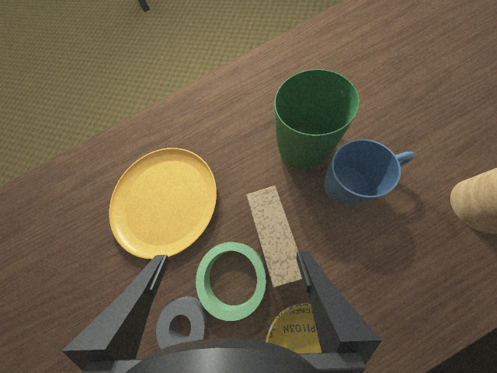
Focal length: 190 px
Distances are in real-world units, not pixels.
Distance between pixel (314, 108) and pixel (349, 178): 13 centimeters
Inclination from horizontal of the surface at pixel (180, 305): 0°
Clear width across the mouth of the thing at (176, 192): 19 centimeters
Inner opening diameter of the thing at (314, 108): 10 centimeters
